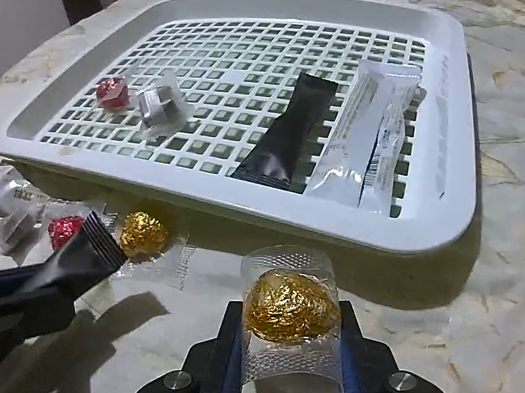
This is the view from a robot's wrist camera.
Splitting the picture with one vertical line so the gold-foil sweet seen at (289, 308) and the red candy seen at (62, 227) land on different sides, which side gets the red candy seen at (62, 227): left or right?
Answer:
left
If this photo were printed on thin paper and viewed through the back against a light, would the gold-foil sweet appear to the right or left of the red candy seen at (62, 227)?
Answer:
left
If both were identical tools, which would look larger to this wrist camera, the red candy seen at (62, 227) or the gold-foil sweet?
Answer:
the gold-foil sweet
